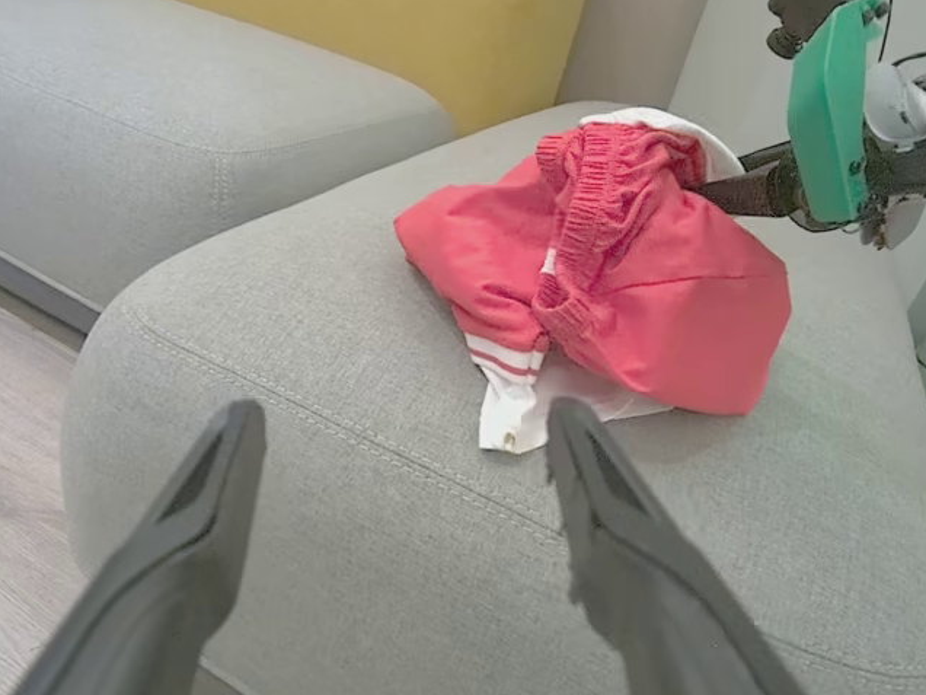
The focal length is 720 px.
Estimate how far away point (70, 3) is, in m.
1.03
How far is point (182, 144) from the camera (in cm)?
73.0
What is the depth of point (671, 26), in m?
1.22
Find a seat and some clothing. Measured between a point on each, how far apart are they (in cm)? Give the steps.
Seat: at (405, 638), depth: about 37.8 cm
Clothing: at (586, 264), depth: about 37.0 cm
Offset across the image: about 21.9 cm
Depth offset = 37.8 - 37.0 = 0.8 cm
Total distance = sqrt(offset across the image^2 + depth offset^2) = sqrt(21.9^2 + 0.8^2) = 21.9 cm
